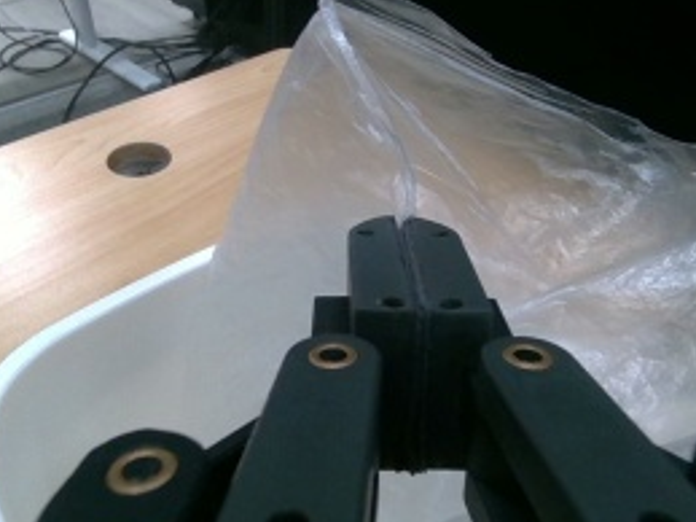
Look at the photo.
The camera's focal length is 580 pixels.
How much farther point column 278, row 6 is than point column 100, row 232 from the camera: 110.0 cm.
distance from point column 119, row 17 to point column 65, row 413 is roughly 228.0 cm
Judging by eye, point column 119, row 17 is 210.5 cm from the camera.
Relative to the camera, point column 103, row 165 sits at a depth of 45.8 cm.
